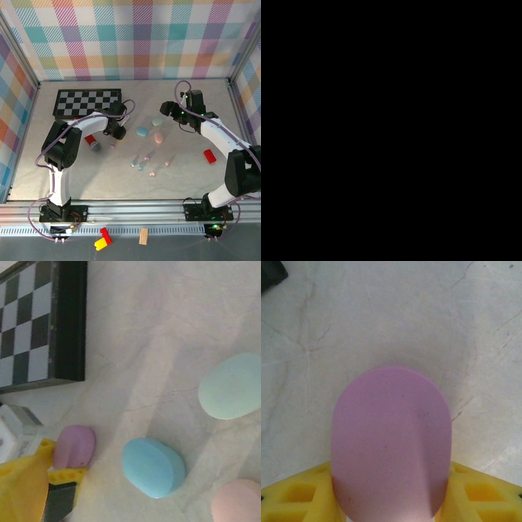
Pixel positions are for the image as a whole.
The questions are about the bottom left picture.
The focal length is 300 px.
tip-to-pink case at 242,514 offset (inches; count right and up and forward as positive)	+2, -4, +3
claw tip to the mint case at 237,386 distance (inches)	5
approach-axis distance from the jaw tips to the blue case at 153,467 (inches)	5
